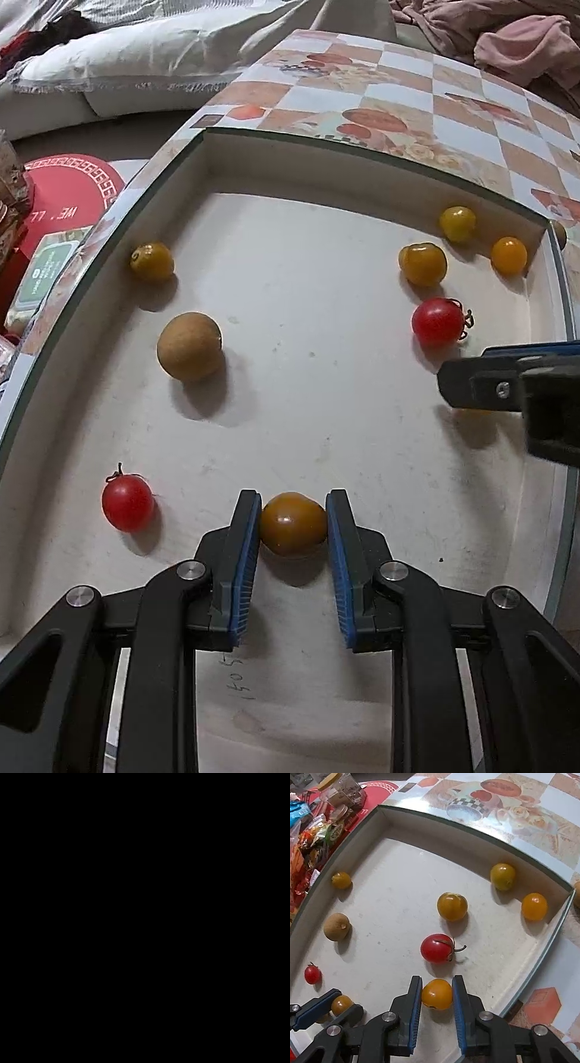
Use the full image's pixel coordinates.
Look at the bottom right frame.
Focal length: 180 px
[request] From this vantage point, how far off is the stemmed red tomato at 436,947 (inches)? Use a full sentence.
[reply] The stemmed red tomato at 436,947 is at a depth of 4.9 in.
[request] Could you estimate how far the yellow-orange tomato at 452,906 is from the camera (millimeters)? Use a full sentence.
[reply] The z-distance from the camera to the yellow-orange tomato at 452,906 is 128 mm.
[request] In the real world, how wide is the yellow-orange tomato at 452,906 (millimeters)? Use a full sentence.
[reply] The yellow-orange tomato at 452,906 measures 23 mm across.
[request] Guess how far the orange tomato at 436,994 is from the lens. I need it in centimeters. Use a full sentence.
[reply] Along the camera's viewing axis, the orange tomato at 436,994 is 11.6 cm out.
